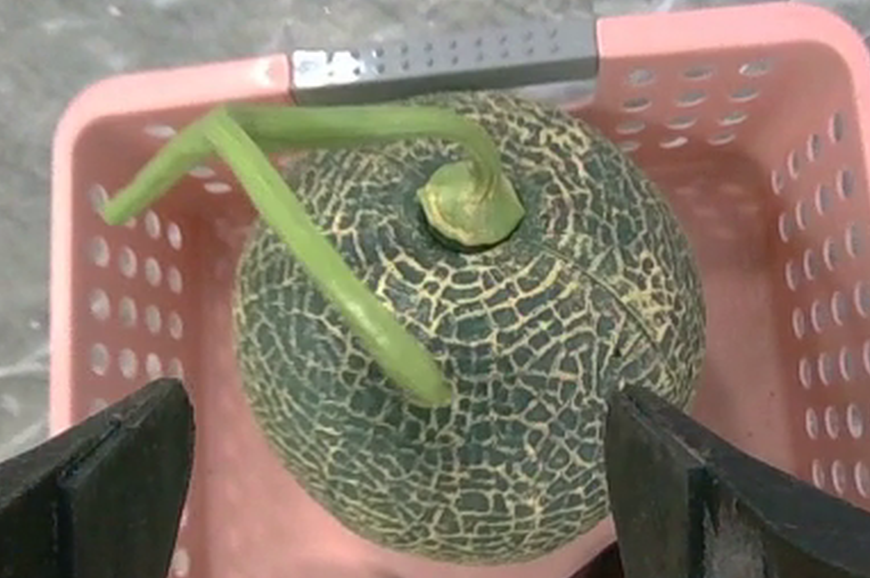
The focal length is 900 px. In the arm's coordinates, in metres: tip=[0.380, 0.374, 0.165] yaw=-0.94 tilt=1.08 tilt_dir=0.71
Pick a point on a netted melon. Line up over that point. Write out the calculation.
Netted melon: pixel (529, 262)
Going straight down, the gripper lands at: (440, 406)
Gap right in the image ≈ 0.019 m
Gap up in the image ≈ 0.029 m
Image right, in the arm's axes = (cos(yaw), sin(yaw)) = (cos(-0.94), sin(-0.94)) = (0.590, -0.808)
Image up, in the arm's axes = (-sin(yaw), cos(yaw)) = (0.808, 0.590)
Move = gap right × image right + gap up × image up = 0.019 × (0.590, -0.808) + 0.029 × (0.808, 0.590) = (0.035, 0.002) m
Goal = tip + move = (0.380, 0.374) + (0.035, 0.002) = (0.415, 0.376) m
Length of the move = √(0.035² + 0.002²) = 0.035 m
Lined up before the move (within 0.02 m)? 0.035 ≥ 0.02, so no
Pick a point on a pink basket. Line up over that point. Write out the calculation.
Pink basket: pixel (745, 105)
Going straight down, the gripper lands at: (440, 406)
Gap right in the image ≈ 0.079 m
Gap up in the image ≈ 0.088 m
Image right, in the arm's axes = (cos(yaw), sin(yaw)) = (cos(-0.94), sin(-0.94)) = (0.590, -0.808)
Image up, in the arm's axes = (-sin(yaw), cos(yaw)) = (0.808, 0.590)
Move = gap right × image right + gap up × image up = 0.079 × (0.590, -0.808) + 0.088 × (0.808, 0.590) = (0.118, -0.012) m
Goal = tip + move = (0.380, 0.374) + (0.118, -0.012) = (0.498, 0.362) m
Length of the move = √(0.118² + (-0.012)²) = 0.119 m
Lined up before the move (within 0.02 m)? 0.119 ≥ 0.02, so no
